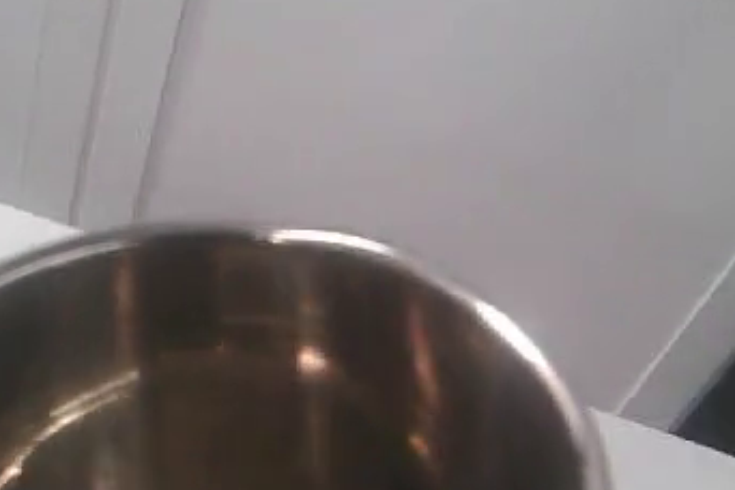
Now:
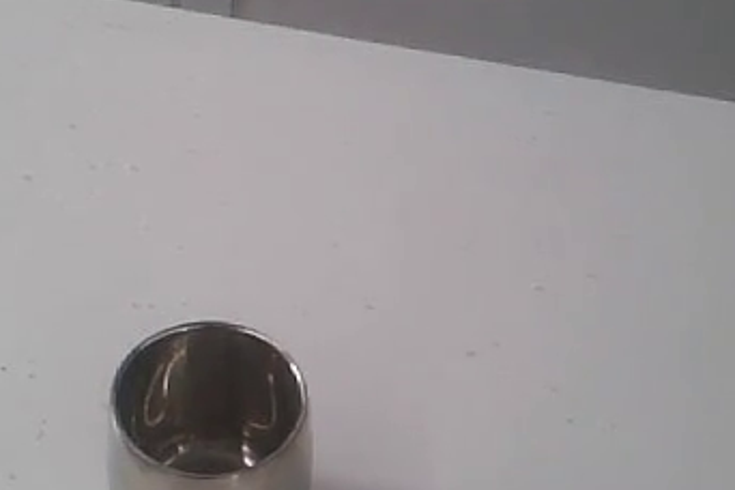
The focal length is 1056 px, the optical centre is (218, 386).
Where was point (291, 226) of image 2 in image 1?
out of view
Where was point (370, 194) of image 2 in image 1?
out of view
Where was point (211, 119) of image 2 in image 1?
hidden
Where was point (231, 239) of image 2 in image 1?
out of view
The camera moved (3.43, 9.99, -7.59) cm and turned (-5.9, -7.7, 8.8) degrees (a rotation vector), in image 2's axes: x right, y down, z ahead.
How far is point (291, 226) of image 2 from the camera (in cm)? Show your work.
Same point in image 1: out of view, so can't triangulate
Depth ≈ 53.3 cm
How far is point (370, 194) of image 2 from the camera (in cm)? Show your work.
Same point in image 1: out of view, so can't triangulate
Depth ≈ 55.1 cm
